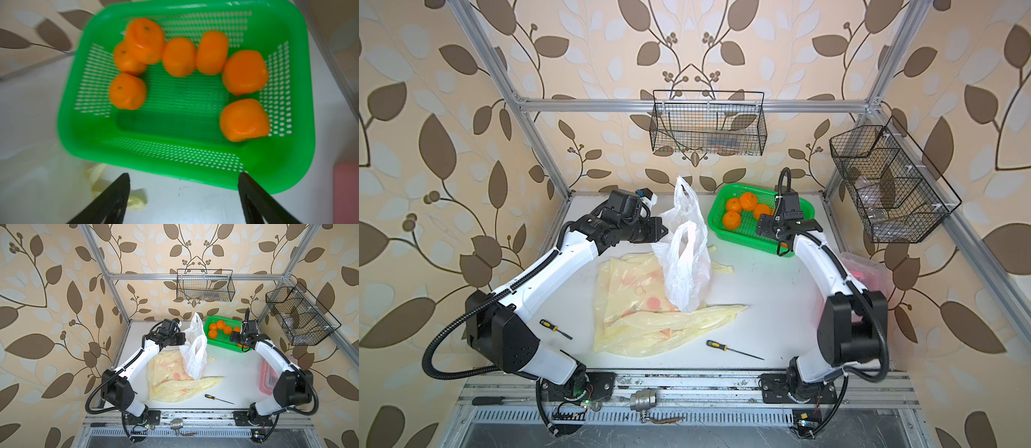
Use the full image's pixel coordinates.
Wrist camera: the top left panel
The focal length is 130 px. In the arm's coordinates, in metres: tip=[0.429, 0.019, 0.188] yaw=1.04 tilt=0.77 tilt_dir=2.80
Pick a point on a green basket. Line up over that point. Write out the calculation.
Green basket: at (184, 151)
Going straight down, the gripper lands at: (193, 168)
Error right in the image ≈ -0.021 m
Error up in the image ≈ 0.019 m
Image right, in the arm's axes = (cos(yaw), sin(yaw)) = (cos(1.04), sin(1.04)) = (0.506, 0.862)
Image up, in the arm's axes = (-sin(yaw), cos(yaw)) = (-0.862, 0.506)
Move = error right × image right + error up × image up = -0.021 × (0.506, 0.862) + 0.019 × (-0.862, 0.506) = (-0.027, -0.008) m
Goal = tip + move = (0.429, 0.019) + (-0.027, -0.008) = (0.402, 0.011) m
Distance to move = √((-0.027)² + (-0.008)²) = 0.028 m
Already lined up (within 0.02 m)? 0.028 ≥ 0.02, so no
